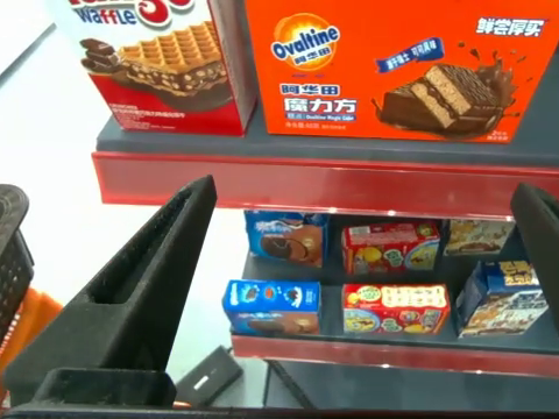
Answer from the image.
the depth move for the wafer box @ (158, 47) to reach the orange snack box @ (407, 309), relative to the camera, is farther
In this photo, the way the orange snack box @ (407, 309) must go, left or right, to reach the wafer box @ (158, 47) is left.
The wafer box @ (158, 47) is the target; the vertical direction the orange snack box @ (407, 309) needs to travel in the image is up.
